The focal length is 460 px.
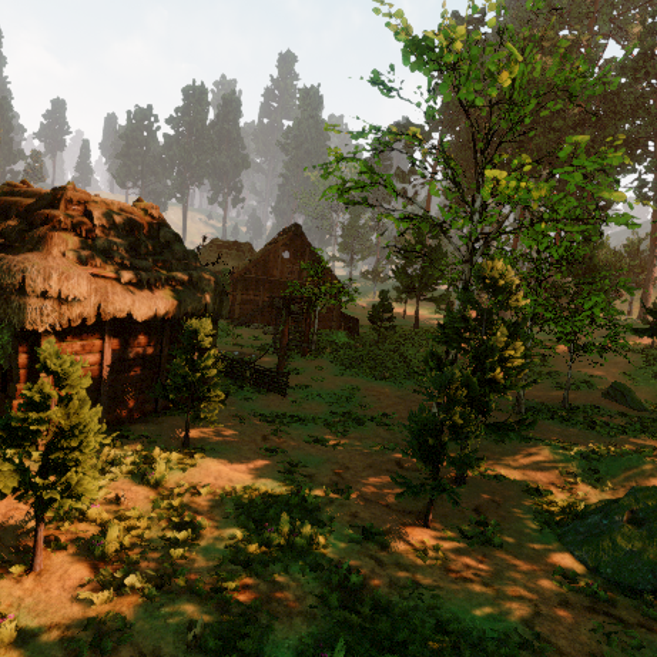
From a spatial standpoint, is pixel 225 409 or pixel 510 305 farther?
pixel 225 409

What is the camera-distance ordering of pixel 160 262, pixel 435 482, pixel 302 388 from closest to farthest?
pixel 435 482
pixel 160 262
pixel 302 388

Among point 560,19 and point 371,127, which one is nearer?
point 371,127

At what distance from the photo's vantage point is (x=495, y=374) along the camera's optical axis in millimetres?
10933

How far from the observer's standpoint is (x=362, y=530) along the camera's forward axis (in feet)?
31.8

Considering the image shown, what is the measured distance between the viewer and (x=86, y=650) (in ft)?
20.5

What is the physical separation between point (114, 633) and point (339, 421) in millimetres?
10742

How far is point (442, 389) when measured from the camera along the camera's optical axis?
379 inches

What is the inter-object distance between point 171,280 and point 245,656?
410 inches

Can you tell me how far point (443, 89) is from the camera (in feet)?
45.2

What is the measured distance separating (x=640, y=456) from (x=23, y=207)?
18.8 m

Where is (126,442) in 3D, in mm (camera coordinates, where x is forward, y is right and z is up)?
(12651, -5451, -3083)

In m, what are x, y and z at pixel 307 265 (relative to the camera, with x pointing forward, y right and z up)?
(24.51, -1.09, 3.38)

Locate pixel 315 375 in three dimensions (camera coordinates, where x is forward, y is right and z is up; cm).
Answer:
(2141, -55, -219)

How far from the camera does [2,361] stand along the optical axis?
1166 cm

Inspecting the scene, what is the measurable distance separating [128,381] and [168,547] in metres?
6.46

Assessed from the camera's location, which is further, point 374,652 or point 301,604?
point 301,604

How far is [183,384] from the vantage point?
12012 mm

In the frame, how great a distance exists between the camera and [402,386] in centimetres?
2072

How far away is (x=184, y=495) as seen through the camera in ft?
33.8

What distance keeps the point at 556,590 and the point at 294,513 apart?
5.31 meters

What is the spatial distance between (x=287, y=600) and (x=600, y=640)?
16.8 ft

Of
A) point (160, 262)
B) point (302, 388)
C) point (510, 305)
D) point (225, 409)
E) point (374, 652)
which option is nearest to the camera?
point (374, 652)
